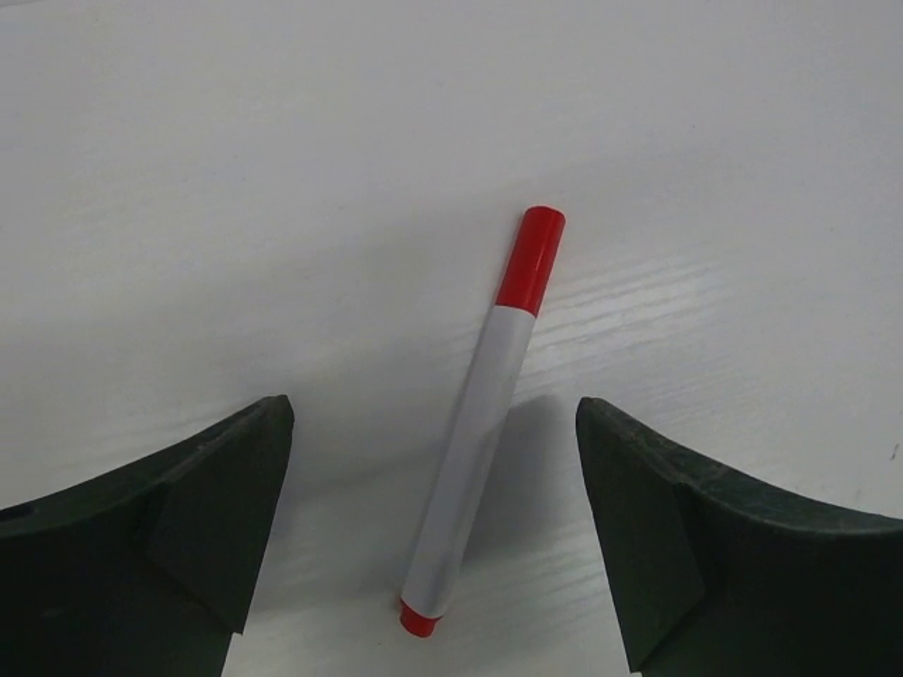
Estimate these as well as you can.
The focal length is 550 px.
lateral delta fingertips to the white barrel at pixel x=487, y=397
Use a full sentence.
The sideways correction needed to align the end effector with the white barrel at pixel x=487, y=397 is 1.5 centimeters right.

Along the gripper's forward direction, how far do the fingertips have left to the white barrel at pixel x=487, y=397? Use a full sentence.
Projected onto the approach axis, the distance from the fingertips to the white barrel at pixel x=487, y=397 comes to 0.6 centimeters.

